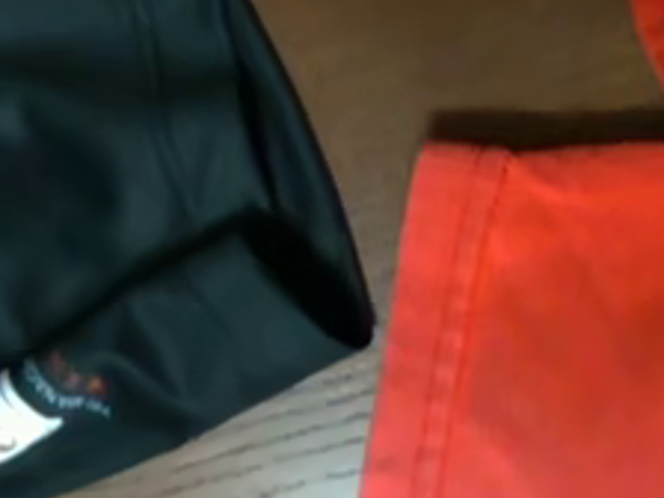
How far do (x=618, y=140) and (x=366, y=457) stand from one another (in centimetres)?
9.3

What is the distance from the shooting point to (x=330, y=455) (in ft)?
0.747

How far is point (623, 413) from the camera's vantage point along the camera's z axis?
0.667 feet

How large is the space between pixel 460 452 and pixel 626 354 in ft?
0.146

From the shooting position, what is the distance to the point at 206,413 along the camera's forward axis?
232 millimetres

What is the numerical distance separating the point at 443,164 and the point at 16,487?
0.128 metres

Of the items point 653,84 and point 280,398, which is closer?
point 653,84

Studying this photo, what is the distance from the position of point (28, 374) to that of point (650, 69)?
0.520 ft

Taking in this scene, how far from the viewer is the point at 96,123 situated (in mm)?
228

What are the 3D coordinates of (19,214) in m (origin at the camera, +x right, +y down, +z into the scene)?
(-0.069, -0.008, 0.235)

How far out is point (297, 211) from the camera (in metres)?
0.222

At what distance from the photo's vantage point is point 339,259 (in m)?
0.221

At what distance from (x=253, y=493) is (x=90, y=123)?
0.093 metres

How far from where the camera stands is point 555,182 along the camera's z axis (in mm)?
203

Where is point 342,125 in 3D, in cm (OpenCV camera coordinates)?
(0.3, -2.7, 21.7)

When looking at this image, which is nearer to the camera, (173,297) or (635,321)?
(635,321)

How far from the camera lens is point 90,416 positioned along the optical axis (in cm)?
23.7

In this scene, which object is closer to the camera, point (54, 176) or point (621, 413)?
point (621, 413)

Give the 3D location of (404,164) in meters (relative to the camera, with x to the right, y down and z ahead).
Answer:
(0.017, -0.019, 0.215)

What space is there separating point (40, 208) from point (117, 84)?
0.111 feet

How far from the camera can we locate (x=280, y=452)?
0.230 m
